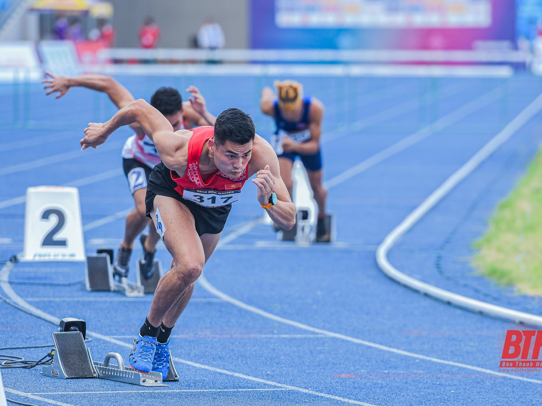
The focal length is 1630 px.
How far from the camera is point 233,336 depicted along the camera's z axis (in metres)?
11.9

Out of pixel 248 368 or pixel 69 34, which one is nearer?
pixel 248 368

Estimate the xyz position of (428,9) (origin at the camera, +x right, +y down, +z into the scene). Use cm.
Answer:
(686, -842, 7099)

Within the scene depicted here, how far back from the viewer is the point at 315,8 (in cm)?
7156

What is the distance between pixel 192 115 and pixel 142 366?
201 inches

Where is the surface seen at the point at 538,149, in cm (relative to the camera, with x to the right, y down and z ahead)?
(568, -114, 3465)

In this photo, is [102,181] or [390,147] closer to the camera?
[102,181]

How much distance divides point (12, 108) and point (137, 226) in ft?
97.7

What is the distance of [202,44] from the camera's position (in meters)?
68.3

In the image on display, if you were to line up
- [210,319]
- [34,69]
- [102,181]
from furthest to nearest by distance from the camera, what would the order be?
[34,69], [102,181], [210,319]

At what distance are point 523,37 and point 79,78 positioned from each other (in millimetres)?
61438

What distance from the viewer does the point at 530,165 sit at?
3074 cm

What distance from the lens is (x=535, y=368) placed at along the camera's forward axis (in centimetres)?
1072

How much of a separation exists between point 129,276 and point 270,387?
589 cm

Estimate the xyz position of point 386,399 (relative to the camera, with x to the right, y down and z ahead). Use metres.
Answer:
(0.66, 1.13, 9.34)

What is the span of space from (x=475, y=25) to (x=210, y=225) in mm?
62917

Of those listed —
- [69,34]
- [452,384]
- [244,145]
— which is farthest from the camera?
[69,34]

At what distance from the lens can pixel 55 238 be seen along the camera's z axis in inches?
624

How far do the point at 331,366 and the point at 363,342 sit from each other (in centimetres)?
122

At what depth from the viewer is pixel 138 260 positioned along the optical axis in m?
14.3

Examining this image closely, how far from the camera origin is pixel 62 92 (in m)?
11.7

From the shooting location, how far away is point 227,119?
8367mm

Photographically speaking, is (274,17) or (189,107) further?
(274,17)
